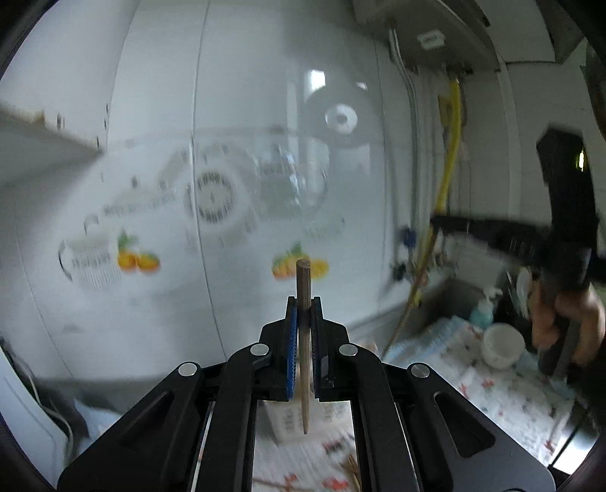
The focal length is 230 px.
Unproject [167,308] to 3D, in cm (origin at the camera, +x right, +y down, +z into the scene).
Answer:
(-19.7, 9.1, 28.4)

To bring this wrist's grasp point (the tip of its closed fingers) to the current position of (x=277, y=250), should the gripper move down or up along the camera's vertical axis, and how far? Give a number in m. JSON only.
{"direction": "up", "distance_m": 0.026}

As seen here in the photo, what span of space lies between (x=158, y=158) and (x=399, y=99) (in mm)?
455

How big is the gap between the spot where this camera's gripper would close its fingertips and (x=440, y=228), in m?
0.141

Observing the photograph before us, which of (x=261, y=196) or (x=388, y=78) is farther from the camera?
(x=388, y=78)

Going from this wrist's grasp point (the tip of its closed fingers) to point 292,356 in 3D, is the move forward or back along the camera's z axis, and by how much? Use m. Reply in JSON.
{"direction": "back", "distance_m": 0.049}

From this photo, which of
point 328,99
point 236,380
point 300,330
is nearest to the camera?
point 236,380

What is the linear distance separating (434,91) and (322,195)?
0.450 m

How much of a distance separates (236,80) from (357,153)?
23.0 cm

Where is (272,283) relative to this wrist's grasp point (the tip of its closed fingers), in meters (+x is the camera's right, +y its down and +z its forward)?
(-0.051, 0.025, 0.223)

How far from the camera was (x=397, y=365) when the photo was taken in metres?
0.458

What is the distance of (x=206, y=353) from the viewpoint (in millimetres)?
326

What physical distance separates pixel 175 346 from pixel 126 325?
85mm

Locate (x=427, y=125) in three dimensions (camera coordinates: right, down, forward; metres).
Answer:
(0.285, -0.279, 0.443)

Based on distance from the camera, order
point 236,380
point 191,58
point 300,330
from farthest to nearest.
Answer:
point 191,58, point 300,330, point 236,380

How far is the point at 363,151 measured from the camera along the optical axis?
0.376 meters

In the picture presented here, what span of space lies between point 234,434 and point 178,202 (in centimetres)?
28.4

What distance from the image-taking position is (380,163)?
0.399m

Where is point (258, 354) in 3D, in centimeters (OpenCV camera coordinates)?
(-1.7, 4.0, 7.7)

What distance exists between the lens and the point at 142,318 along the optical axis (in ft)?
0.877

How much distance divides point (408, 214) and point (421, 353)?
33.9 cm

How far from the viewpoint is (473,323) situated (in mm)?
468

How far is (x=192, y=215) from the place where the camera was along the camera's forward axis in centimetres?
27.7

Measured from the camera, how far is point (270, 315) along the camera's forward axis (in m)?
0.366

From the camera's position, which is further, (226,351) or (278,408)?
(226,351)

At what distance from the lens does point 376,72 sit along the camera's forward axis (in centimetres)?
35.1

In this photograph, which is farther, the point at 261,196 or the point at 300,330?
the point at 261,196
